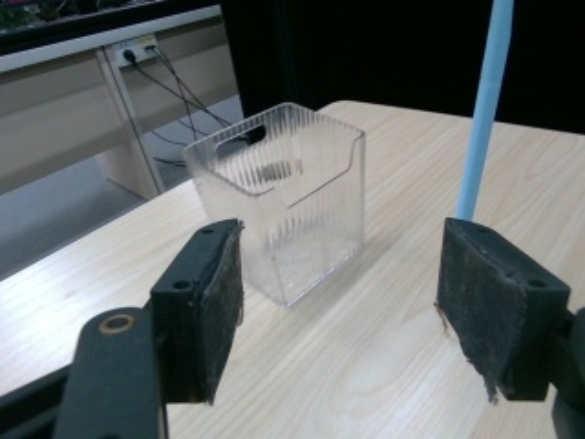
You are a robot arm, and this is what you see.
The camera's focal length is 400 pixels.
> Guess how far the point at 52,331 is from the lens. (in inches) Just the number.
12.7
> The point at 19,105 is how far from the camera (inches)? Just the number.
49.0
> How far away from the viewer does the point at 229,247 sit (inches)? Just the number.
3.6
